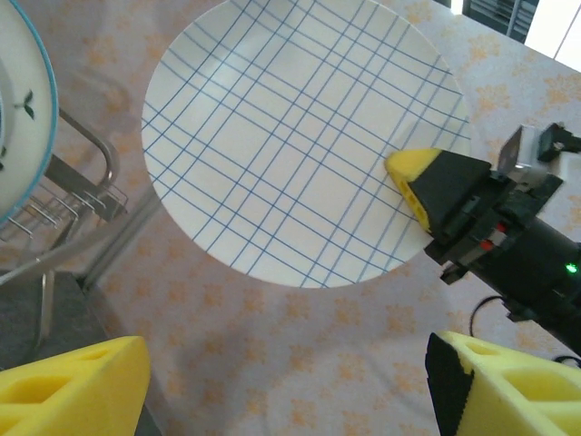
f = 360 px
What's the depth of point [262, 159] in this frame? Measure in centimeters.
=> 27.4
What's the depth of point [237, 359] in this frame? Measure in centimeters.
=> 69.9
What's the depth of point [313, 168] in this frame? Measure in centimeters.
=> 27.4
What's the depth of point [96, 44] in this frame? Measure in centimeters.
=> 53.8
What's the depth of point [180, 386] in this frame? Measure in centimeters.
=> 73.9
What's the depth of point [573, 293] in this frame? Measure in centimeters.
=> 21.5
